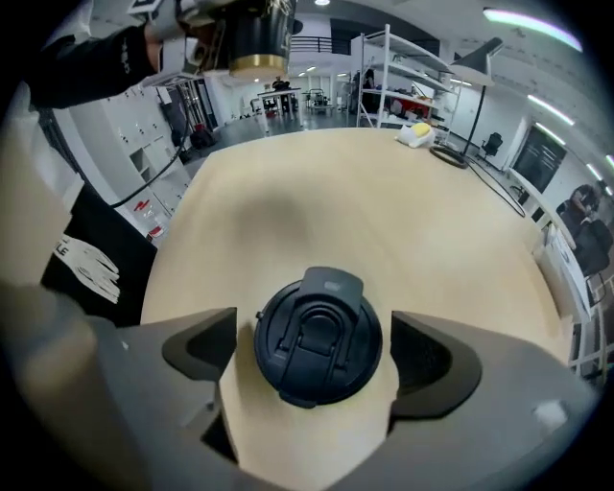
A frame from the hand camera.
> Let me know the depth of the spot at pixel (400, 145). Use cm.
37.6 cm
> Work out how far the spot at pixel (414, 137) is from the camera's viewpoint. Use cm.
35.0 cm
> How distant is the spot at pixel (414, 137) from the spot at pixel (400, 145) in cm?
5.9 cm
